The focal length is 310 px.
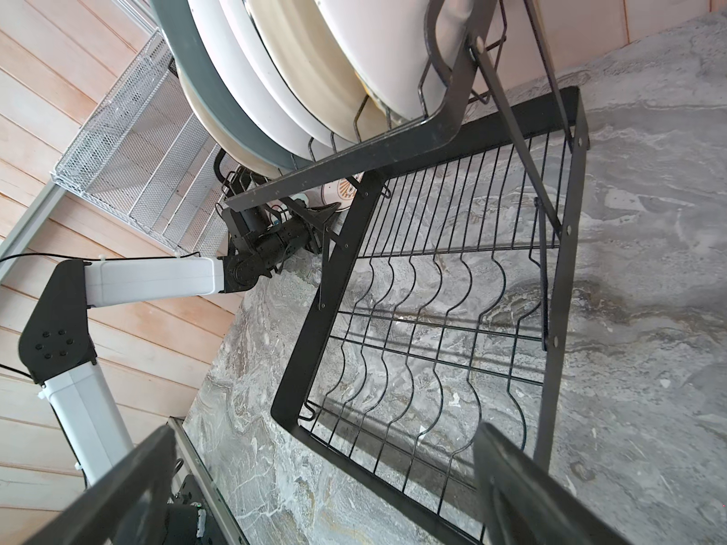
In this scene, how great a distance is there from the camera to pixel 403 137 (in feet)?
0.56

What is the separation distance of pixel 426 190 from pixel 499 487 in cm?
45.6

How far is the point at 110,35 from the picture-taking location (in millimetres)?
573

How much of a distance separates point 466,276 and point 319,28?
305 millimetres

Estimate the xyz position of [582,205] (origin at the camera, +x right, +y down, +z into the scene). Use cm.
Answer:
(22.4, -6.6, 35.2)

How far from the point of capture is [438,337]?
1.236 ft

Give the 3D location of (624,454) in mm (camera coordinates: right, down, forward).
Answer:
(185, 123, 251)

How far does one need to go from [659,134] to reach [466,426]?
1.078 feet

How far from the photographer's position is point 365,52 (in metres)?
0.14

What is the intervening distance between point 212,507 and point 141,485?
1.741 feet

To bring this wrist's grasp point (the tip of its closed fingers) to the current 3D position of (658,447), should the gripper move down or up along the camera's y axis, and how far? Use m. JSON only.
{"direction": "down", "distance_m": 0.064}

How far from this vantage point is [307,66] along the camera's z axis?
159mm

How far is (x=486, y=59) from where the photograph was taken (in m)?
0.17

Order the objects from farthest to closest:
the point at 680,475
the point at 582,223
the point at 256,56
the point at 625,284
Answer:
the point at 582,223, the point at 625,284, the point at 680,475, the point at 256,56

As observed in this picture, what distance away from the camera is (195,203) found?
2.009ft

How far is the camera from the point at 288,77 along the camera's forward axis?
16.0cm

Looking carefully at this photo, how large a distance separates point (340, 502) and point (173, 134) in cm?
75.7

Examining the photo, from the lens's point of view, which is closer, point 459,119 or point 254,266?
point 459,119

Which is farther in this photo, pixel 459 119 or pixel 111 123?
pixel 111 123

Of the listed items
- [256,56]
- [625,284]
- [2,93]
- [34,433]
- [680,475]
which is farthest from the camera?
[34,433]

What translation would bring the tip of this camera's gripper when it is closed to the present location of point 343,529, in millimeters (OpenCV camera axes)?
(-10, 215, 245)

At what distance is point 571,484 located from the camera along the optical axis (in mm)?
258

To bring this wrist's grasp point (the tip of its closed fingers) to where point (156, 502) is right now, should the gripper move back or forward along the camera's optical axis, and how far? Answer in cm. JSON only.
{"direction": "back", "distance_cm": 2.7}

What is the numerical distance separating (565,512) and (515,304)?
0.979 ft

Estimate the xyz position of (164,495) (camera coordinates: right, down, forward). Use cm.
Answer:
(-5.0, 5.2, 7.0)

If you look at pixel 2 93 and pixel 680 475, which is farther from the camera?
pixel 2 93

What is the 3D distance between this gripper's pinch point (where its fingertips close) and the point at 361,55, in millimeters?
151
